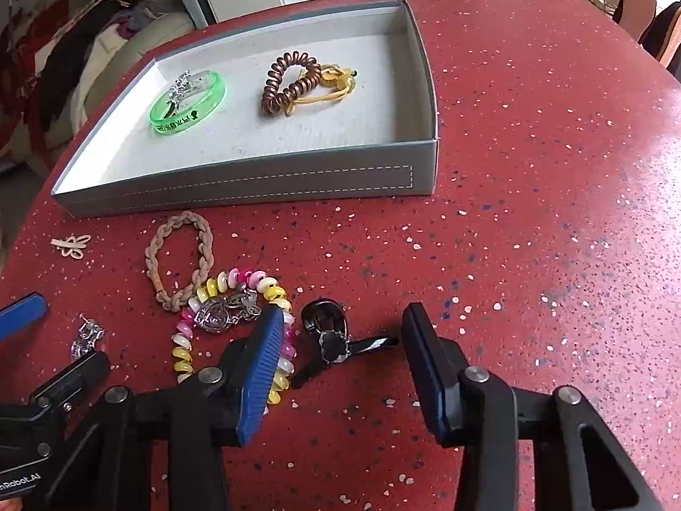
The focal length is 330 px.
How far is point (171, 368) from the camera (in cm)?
13.4
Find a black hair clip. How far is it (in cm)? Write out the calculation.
Pixel: (324, 322)
Opposite edges: (317, 299), (344, 361)
Size in pixels = √((344 - 317)² + (361 - 299)²) = 68 px
True size ≈ 2.5 cm
Distance = focal length · true size / size in pixels = 330 · 2.5 / 68 = 12.1 cm
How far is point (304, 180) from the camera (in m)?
0.157
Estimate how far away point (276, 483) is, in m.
0.099
